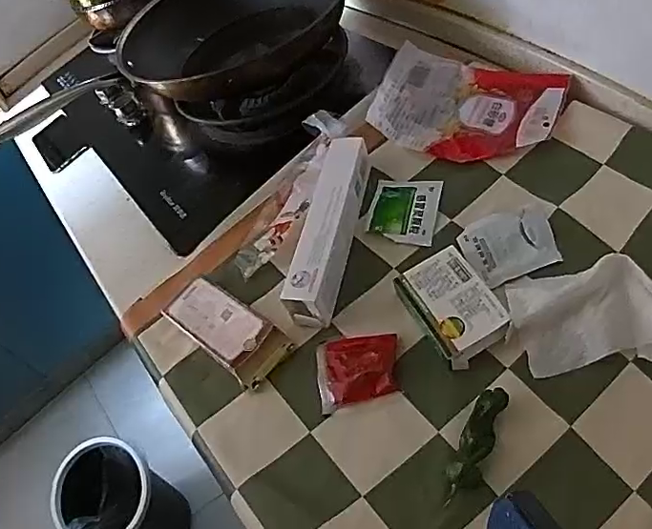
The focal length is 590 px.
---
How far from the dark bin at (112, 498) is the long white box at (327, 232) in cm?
97.5 cm
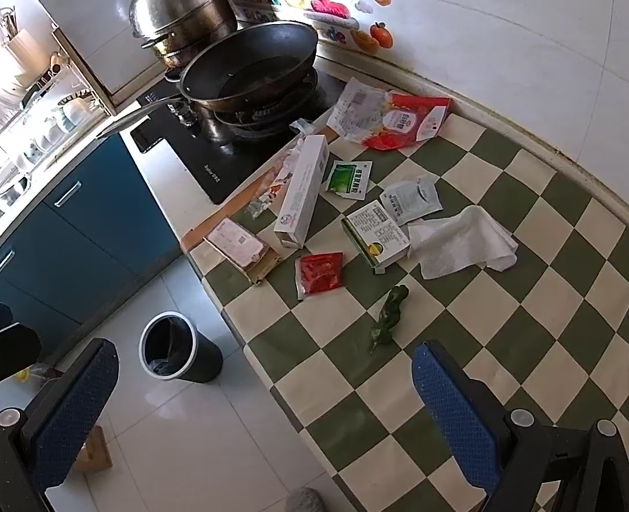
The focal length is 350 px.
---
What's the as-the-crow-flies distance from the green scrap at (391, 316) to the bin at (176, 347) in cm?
105.1 cm
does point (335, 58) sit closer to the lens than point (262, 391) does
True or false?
true
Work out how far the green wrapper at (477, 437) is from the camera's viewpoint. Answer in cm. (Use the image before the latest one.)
44.8 cm
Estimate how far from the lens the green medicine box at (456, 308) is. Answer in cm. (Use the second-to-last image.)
51.9 cm
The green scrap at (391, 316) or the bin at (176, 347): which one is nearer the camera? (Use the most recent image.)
the green scrap
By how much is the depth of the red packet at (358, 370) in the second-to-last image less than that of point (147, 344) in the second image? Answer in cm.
65.9 cm
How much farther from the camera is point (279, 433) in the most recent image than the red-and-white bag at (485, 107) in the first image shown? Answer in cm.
49.4 cm
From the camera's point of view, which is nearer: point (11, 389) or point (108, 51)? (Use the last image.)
point (108, 51)
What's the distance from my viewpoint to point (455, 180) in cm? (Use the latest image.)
55.7 cm
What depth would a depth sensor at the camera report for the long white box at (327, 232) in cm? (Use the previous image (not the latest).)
58.6 cm
